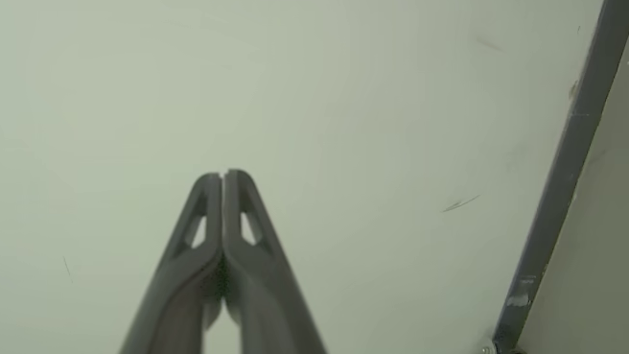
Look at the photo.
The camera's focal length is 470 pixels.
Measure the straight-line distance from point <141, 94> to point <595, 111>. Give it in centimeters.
70.6

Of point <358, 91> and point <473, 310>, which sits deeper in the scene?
point <473, 310>

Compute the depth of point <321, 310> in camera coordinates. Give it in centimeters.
97.9

